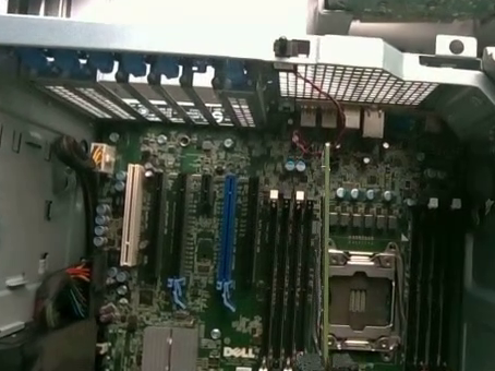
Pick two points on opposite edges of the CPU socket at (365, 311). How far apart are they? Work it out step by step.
Physical size ≈ 8.4 cm
Edges: (365, 252), (365, 350)
Size in pixels = 350 - 252 = 98 px
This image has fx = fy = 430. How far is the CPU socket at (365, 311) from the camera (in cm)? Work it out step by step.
Distance from the camera = focal length × physical size / size in pixels = 430 × 8.4 / 98 = 36.9 cm
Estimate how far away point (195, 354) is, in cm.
36.3
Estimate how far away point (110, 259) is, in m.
0.368
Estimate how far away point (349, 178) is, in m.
0.381
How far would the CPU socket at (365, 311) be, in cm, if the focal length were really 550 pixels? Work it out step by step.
Distance from the camera = focal length × physical size / size in pixels = 550 × 8.4 / 98 = 47.1 cm
